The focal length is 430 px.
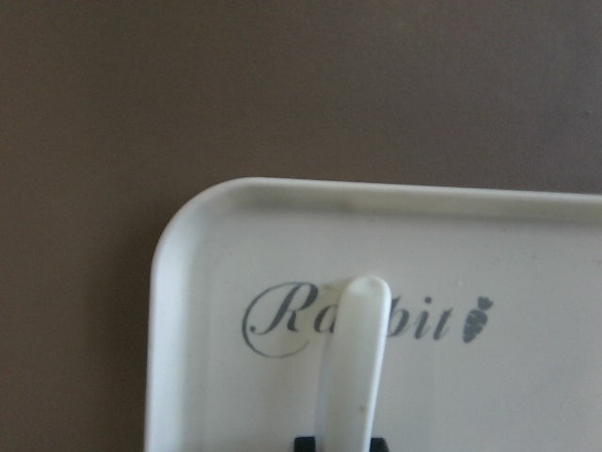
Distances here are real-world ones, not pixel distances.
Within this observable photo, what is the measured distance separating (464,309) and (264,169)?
86 millimetres

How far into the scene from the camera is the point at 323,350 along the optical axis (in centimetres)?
15.5

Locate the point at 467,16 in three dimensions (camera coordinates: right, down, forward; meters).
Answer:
(0.058, -0.073, 0.152)

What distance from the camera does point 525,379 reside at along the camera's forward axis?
153mm

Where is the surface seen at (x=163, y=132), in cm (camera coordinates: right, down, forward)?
(-5.0, -3.3, 15.6)

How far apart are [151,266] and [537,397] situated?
14.5cm

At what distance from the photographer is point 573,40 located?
0.496 feet

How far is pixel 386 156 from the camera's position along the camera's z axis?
0.154 m

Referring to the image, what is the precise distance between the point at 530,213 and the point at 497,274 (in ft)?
0.078

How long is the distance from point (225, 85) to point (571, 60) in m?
0.122

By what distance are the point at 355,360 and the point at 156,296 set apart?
7.1cm

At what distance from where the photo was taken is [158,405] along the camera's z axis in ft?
0.484

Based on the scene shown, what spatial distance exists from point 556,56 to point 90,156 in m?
0.169

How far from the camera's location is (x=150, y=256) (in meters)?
0.158

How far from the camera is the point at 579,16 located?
0.495ft

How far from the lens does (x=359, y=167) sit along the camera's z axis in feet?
0.508

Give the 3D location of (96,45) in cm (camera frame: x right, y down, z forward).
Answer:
(-7.4, -6.4, 15.6)

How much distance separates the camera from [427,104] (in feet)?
0.503
